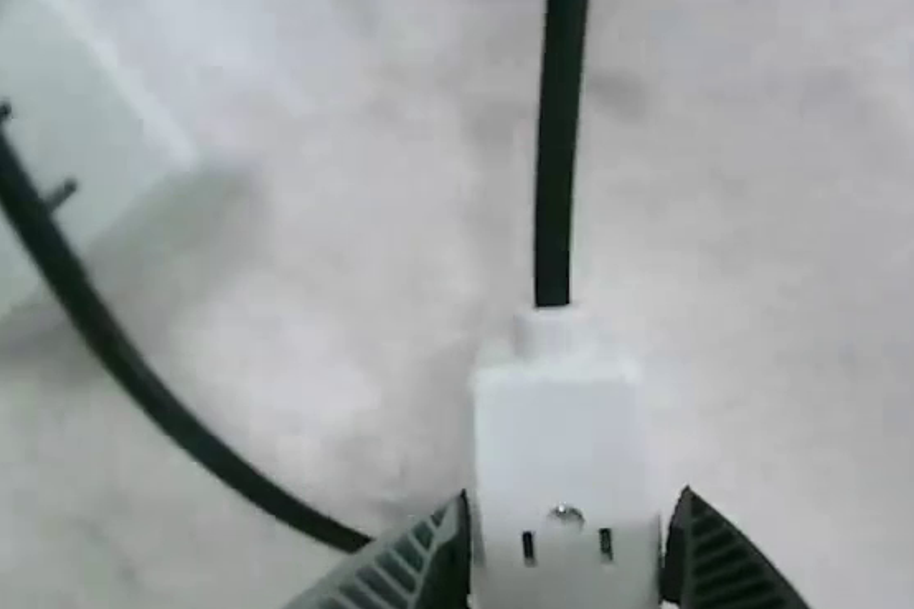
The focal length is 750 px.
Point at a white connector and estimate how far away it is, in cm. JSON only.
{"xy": [566, 519], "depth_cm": 10.8}
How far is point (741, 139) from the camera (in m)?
0.100
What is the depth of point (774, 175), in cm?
10.2
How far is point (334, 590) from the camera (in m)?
0.102
